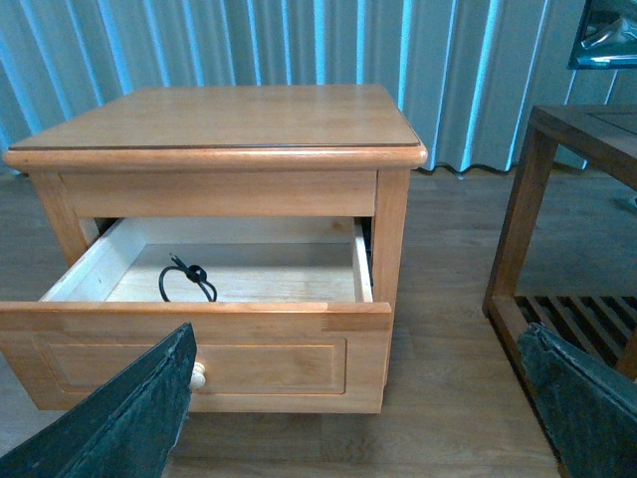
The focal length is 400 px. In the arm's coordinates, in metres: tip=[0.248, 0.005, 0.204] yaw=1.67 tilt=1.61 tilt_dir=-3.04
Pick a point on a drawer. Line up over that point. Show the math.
Drawer: at (293, 339)
Spot straight below the gripper: below the image
Offset right in the image ≈ -0.038 m
Offset up in the image ≈ 0.198 m
Image right, in the arm's axes = (cos(yaw), sin(yaw)) = (cos(1.67), sin(1.67)) = (-0.099, 0.995)
Image up, in the arm's axes = (-sin(yaw), cos(yaw)) = (-0.995, -0.099)
Move = offset right · image right + offset up · image up = -0.038 · (-0.099, 0.995) + 0.198 · (-0.995, -0.099) = (-0.193, -0.057) m
Target = tip + move = (0.248, 0.005) + (-0.193, -0.057) = (0.055, -0.052) m
Length of the move = √((-0.193)² + (-0.057)²) = 0.201 m
Already lined up (within 0.02 m)? 0.201 ≥ 0.02, so no
